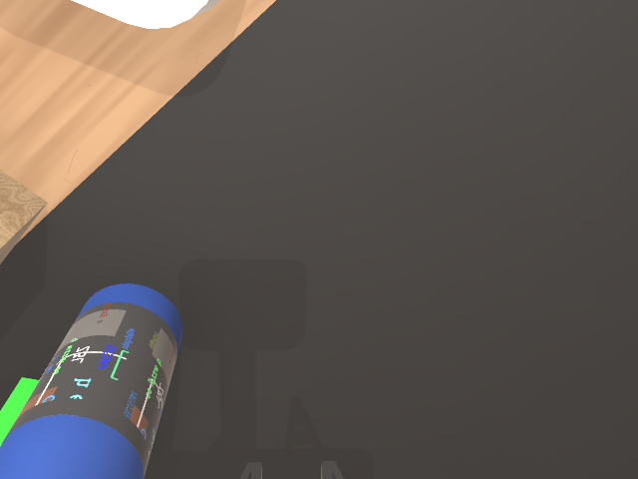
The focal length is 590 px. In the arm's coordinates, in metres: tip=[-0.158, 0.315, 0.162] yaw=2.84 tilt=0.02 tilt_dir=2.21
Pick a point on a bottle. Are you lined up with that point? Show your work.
Bottle: pixel (99, 392)
Where the gripper would land: (287, 282)
Gap right in the picture ≈ -0.058 m
Gap up in the picture ≈ -0.001 m
Picture right, in the arm's axes = (cos(yaw), sin(yaw)) = (cos(2.84), sin(2.84)) = (-0.955, 0.297)
Picture up, in the arm's axes = (-sin(yaw), cos(yaw)) = (-0.297, -0.955)
Move = gap right × picture right + gap up × picture up = -0.058 × (-0.955, 0.297) + (-0.001) × (-0.297, -0.955) = (0.056, -0.016) m
New position = tip + move = (-0.158, 0.315) + (0.056, -0.016) = (-0.102, 0.299) m
Length of the move = √(0.056² + (-0.016)²) = 0.058 m
Lined up (within 0.02 m)? 0.058 ≥ 0.02, so no
